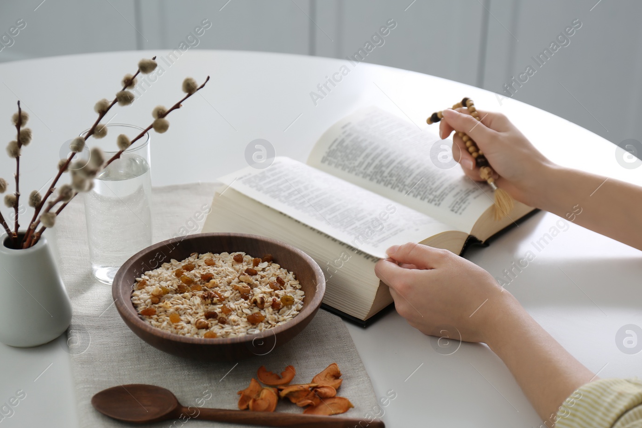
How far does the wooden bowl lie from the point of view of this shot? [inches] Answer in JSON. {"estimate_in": 38.8}
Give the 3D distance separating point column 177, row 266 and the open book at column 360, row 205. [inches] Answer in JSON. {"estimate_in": 8.1}
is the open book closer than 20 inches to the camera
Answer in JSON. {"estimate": false}
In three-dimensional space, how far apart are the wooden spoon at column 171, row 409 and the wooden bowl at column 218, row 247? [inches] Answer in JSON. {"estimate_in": 8.3}
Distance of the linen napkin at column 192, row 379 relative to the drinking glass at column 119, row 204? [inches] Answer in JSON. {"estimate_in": 8.1}
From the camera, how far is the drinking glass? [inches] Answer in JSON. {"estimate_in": 38.4}
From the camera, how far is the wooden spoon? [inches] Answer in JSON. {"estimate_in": 32.4}
